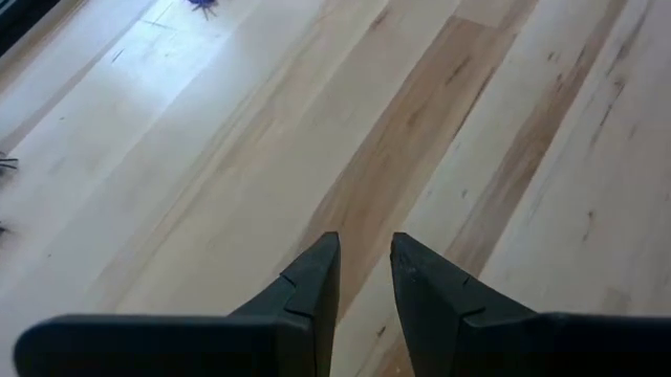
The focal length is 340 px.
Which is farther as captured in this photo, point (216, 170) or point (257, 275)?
point (216, 170)

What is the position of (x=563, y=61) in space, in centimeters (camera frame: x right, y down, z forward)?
(13.0, -7.5, 19.3)

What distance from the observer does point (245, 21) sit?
251 mm

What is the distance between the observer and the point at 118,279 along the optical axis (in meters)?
0.194

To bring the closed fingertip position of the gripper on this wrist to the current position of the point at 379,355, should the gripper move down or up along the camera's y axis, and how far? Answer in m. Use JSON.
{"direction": "down", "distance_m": 0.057}

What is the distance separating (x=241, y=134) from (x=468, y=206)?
5.56 inches

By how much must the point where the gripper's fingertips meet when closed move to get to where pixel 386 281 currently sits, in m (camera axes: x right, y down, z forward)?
(0.014, 0.025, 0.058)

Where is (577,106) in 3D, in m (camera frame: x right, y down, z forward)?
(0.130, -0.046, 0.182)

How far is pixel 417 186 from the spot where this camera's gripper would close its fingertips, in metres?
0.083

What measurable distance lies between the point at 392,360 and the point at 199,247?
0.119 m

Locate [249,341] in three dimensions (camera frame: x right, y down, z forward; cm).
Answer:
(-0.9, 1.5, 3.4)

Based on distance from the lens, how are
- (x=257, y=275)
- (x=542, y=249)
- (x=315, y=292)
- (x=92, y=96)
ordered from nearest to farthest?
(x=315, y=292) → (x=542, y=249) → (x=257, y=275) → (x=92, y=96)

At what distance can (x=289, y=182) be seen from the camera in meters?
0.197

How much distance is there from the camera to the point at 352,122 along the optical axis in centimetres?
20.4

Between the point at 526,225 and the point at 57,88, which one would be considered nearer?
the point at 526,225

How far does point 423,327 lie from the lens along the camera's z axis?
76mm

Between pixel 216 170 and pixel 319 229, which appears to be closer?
pixel 319 229

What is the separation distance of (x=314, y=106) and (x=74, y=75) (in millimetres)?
201

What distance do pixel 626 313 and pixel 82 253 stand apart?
286 mm

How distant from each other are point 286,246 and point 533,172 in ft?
0.441

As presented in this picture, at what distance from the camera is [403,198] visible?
0.182m

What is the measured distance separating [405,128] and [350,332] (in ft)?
0.375

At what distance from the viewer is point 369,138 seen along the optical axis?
198 mm

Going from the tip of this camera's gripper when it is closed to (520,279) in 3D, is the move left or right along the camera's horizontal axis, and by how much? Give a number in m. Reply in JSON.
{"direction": "right", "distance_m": 0.075}

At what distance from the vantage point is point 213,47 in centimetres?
24.7

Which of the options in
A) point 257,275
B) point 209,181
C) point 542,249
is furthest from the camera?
point 209,181

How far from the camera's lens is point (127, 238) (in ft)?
0.665
